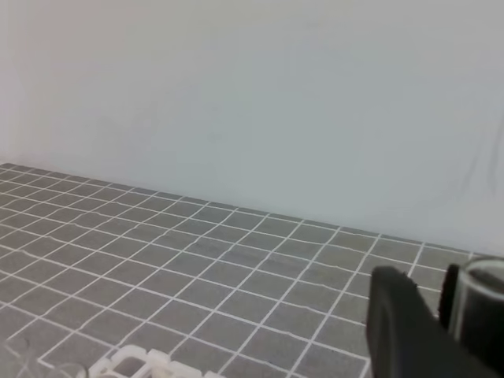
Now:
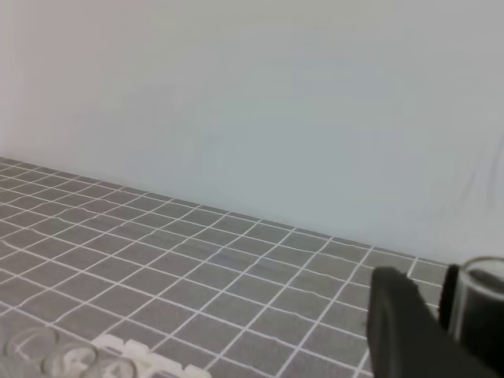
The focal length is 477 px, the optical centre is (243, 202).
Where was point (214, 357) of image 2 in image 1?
[232, 354]
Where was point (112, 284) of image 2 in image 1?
[130, 288]
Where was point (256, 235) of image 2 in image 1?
[265, 230]
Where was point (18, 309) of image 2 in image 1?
[43, 318]
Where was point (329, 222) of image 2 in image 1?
[336, 212]
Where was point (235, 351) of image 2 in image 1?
[251, 348]
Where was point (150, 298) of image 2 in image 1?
[168, 299]
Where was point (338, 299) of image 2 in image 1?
[347, 290]
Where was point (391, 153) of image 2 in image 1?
[393, 143]
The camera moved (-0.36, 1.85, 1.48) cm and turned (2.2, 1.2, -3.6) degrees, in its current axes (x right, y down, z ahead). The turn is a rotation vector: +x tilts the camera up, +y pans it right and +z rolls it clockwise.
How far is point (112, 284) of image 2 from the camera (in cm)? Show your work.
Match in image 1: (130, 288)
Lens distortion: small
Corrected for the turn = (130, 288) rotated by (-2.2, -1.2, 3.6) degrees = (113, 300)
Disparity in y = 300 − 284 = 16 px
Pixels from centre = 300 − 202 = 98 px
Depth = (focal length × move down − pixels from centre × move ahead) / disparity = (477 × 1.85 − 98 × 1.48) / 16 = (882.45 − 145.04) / 16 = 737.41 / 16 = 46.1 cm
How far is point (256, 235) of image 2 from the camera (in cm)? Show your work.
Match in image 1: (265, 230)
Lens distortion: small
Corrected for the turn = (265, 230) rotated by (-2.2, -1.2, 3.6) degrees = (253, 249)
Disparity in y = 249 − 235 = 14 px
Pixels from centre = 249 − 202 = 47 px
Depth = (focal length × move down − pixels from centre × move ahead) / disparity = (477 × 1.85 − 47 × 1.48) / 14 = (882.45 − 69.56) / 14 = 812.89 / 14 = 58.1 cm
